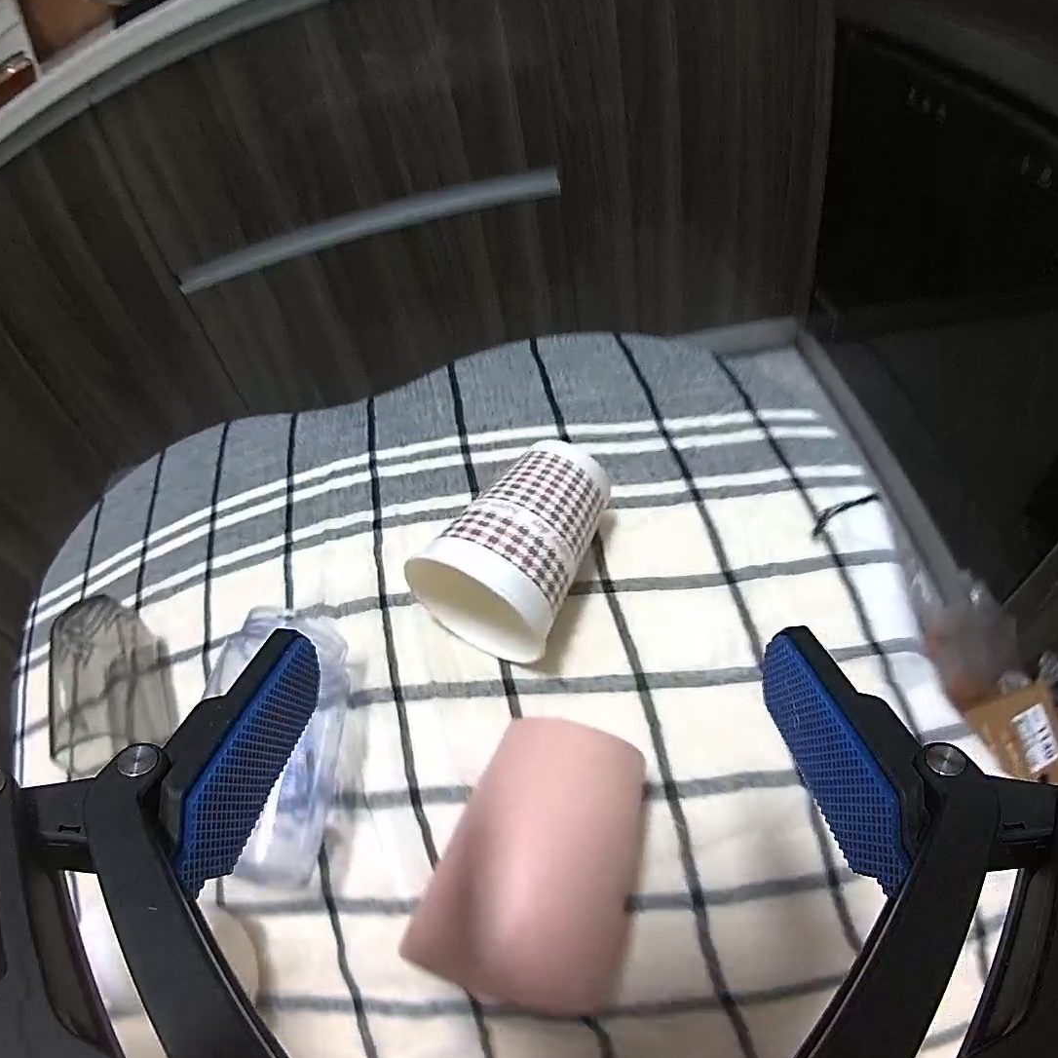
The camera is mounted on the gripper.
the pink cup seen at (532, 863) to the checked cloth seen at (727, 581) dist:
17.7 centimetres
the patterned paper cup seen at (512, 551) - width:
6.0 centimetres
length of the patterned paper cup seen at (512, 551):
11.2 centimetres
